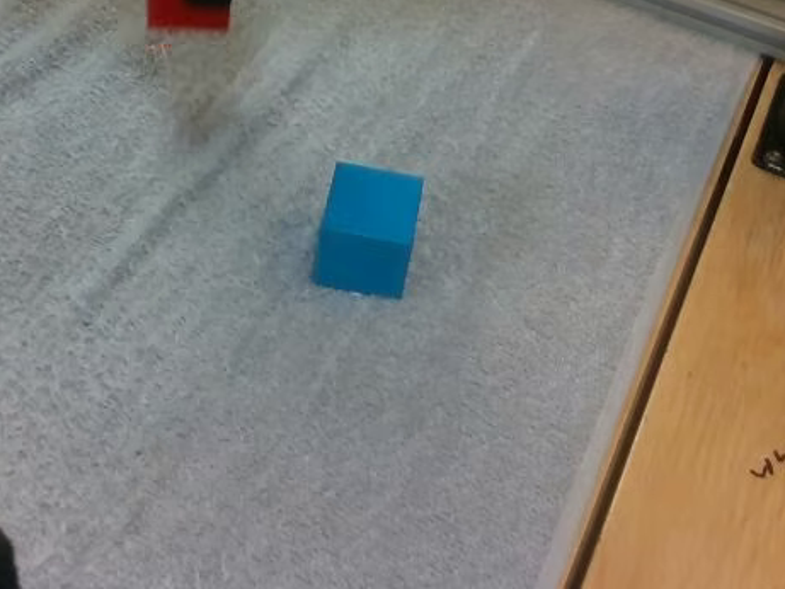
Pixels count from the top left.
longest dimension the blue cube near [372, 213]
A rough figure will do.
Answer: 57 mm
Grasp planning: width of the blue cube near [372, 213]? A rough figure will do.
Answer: 40 mm
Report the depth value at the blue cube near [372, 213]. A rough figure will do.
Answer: 457 mm
